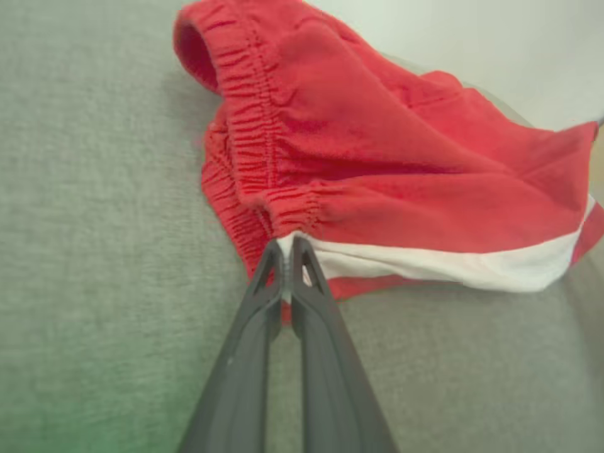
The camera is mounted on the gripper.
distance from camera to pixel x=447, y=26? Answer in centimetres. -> 66.5 centimetres
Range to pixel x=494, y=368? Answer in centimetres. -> 15.3 centimetres
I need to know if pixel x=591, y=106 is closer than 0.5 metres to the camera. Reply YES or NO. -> NO
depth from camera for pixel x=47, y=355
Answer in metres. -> 0.079 metres
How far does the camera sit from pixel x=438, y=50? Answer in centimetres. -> 70.1 centimetres
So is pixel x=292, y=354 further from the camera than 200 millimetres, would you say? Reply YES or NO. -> NO
